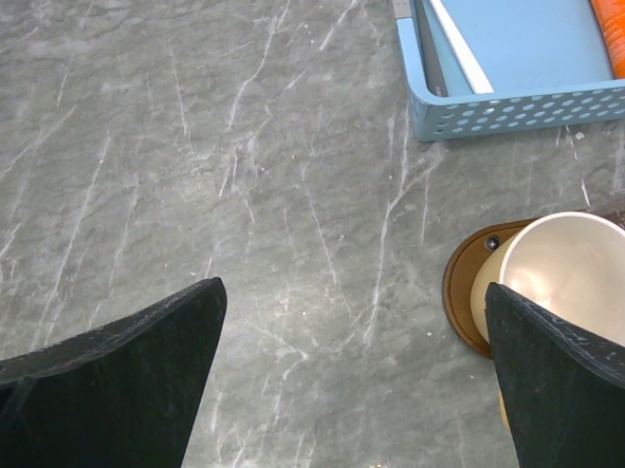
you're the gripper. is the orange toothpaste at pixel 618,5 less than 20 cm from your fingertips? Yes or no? no
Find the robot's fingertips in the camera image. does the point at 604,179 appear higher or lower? higher
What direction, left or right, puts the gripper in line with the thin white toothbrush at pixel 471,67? right
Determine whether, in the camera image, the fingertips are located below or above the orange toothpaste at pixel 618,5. below
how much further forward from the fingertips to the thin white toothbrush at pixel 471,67 26.6 cm
